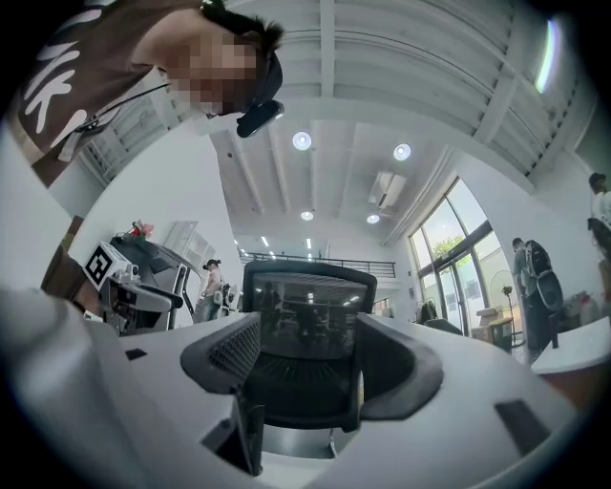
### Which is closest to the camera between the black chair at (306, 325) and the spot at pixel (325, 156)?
the black chair at (306, 325)

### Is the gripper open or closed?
It is open.

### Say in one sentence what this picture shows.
A wide-angle view of a bright, high-ceilinged workspace with a black chair in the centre and several people around the room.

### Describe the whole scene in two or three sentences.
A fisheye view shows a bright indoor workspace with white walls, a high white ceiling with round lights, and tall windows on the right. A black mesh-backed chair is in the middle, and a person with a blurred face and dark headgear leans in at the upper left. Other people stand farther back on the left and right sides.

